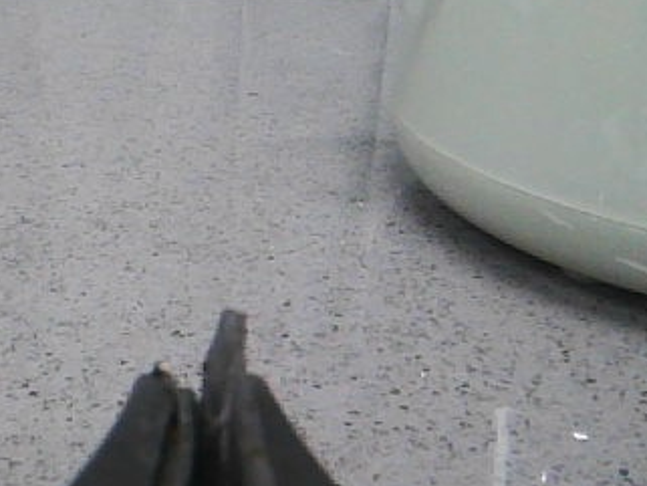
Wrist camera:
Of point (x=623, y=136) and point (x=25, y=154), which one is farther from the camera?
point (x=25, y=154)
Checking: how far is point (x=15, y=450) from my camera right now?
24 centimeters
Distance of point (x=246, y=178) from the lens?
41 centimeters
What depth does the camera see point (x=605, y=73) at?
30 centimeters
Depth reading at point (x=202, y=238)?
36 centimeters
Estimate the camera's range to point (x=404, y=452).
26 centimeters
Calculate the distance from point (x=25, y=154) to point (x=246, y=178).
10 centimeters
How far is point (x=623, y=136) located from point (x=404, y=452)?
12 centimeters
